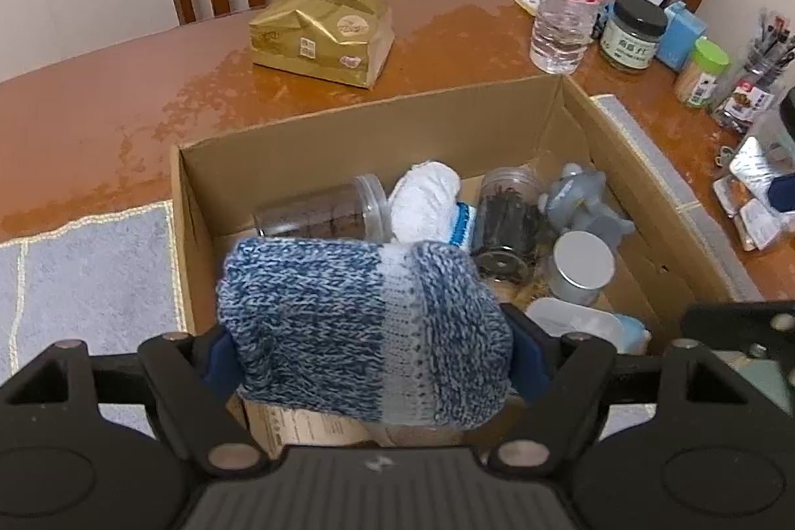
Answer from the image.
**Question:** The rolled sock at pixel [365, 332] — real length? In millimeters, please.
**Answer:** 73 millimeters

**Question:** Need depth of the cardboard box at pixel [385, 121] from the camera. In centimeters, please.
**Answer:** 33.1 centimeters

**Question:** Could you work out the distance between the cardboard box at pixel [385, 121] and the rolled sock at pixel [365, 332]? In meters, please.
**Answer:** 0.230 meters

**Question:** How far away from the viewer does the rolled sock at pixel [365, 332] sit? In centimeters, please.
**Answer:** 11.7 centimeters

